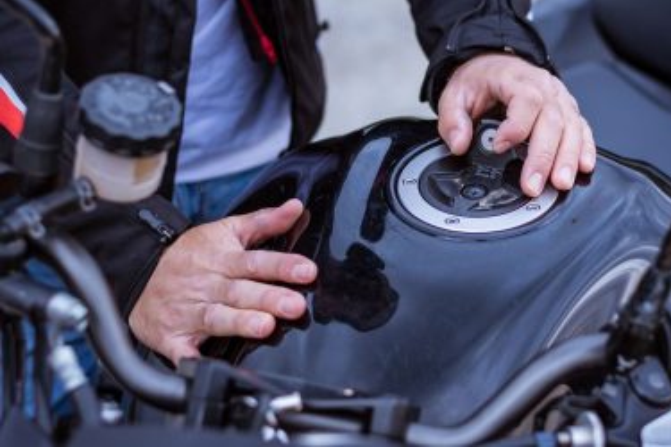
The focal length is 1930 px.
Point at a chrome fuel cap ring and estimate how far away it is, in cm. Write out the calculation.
Location: (453, 220)
Edge pixels: (394, 181), (535, 220)
Size in pixels = sqrt((535 - 394)^2 + (220 - 181)^2) = 146 px
True size: about 10.7 cm
Depth = focal length * true size / size in pixels = 1930 * 10.7 / 146 = 141.4 cm
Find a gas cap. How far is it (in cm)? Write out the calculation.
Location: (469, 186)
Edge pixels: (394, 179), (557, 195)
Size in pixels = sqrt((557 - 394)^2 + (195 - 179)^2) = 164 px
True size: about 12.1 cm
Depth = focal length * true size / size in pixels = 1930 * 12.1 / 164 = 142.4 cm
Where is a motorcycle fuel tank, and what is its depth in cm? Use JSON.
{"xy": [466, 265], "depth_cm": 134.6}
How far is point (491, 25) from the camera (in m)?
1.649
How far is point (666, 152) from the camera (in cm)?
184.2
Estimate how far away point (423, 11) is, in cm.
177.8
